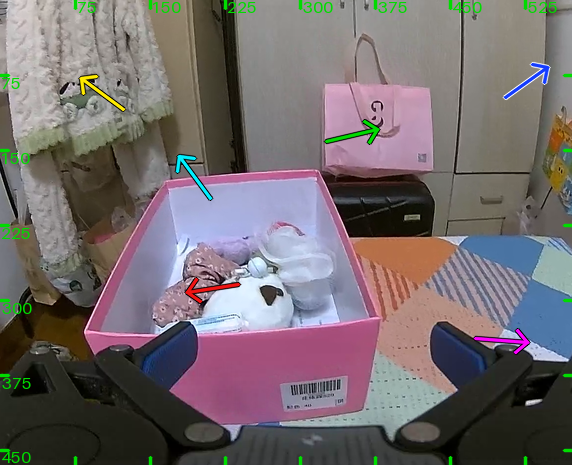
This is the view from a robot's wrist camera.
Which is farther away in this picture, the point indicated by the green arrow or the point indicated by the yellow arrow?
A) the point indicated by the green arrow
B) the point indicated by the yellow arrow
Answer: A) the point indicated by the green arrow
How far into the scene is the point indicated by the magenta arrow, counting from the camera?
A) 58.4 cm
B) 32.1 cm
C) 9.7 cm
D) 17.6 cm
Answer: B) 32.1 cm
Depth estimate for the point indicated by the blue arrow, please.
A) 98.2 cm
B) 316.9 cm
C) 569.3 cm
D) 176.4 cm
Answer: A) 98.2 cm
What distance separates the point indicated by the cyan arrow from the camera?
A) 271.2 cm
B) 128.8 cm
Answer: B) 128.8 cm
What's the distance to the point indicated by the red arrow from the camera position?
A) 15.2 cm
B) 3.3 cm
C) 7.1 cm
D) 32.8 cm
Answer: D) 32.8 cm
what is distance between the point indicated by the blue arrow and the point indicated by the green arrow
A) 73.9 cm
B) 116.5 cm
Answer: A) 73.9 cm
